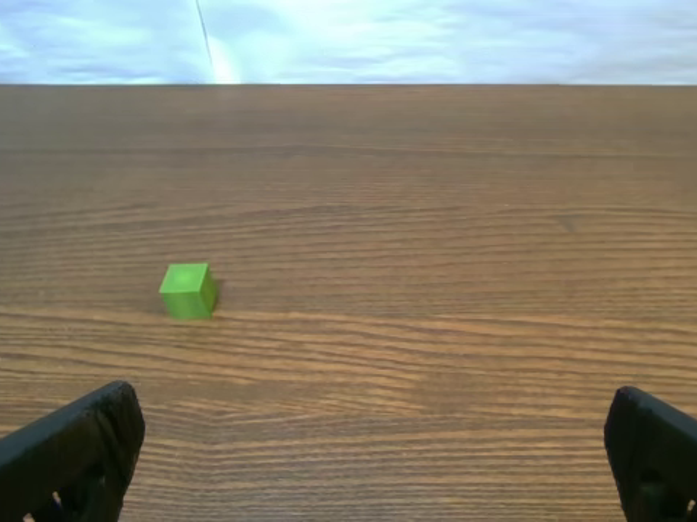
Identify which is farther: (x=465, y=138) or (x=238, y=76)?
(x=238, y=76)

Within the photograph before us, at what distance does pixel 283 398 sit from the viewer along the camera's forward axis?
0.893 ft

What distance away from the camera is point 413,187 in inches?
16.85

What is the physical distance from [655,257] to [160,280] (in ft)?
1.21

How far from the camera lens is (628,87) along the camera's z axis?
56.8 centimetres

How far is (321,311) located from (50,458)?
0.25 m

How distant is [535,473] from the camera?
23.4cm

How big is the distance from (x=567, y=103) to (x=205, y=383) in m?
0.50

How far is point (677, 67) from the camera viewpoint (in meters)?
0.56

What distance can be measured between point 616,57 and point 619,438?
0.61 m

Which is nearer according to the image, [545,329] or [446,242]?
[545,329]

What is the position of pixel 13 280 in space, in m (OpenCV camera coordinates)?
(-0.247, 0.015, 0.361)

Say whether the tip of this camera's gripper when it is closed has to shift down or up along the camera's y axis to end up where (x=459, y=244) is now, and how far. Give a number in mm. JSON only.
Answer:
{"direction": "up", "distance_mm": 45}

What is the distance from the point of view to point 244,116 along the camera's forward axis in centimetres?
54.6

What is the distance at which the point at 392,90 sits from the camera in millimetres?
584

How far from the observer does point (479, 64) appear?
58.1 centimetres

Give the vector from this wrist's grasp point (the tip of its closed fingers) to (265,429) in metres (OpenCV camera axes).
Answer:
(-0.050, 0.060, 0.159)

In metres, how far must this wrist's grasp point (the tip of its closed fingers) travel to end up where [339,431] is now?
0.17

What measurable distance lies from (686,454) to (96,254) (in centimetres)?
39.6

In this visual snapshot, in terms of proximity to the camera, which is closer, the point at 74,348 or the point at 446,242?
the point at 74,348

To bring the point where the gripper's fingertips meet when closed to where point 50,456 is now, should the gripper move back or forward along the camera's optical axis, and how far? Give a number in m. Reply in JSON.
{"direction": "back", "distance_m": 0.023}

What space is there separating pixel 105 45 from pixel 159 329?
0.46 metres

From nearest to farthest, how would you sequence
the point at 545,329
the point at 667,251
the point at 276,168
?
the point at 545,329 → the point at 667,251 → the point at 276,168

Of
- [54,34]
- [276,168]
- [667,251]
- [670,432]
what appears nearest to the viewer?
[670,432]

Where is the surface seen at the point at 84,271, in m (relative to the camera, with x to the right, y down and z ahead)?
(-0.197, 0.008, 0.364)

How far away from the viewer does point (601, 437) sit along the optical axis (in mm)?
246

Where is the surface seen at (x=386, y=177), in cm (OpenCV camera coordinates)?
(3.6, -7.7, 44.2)
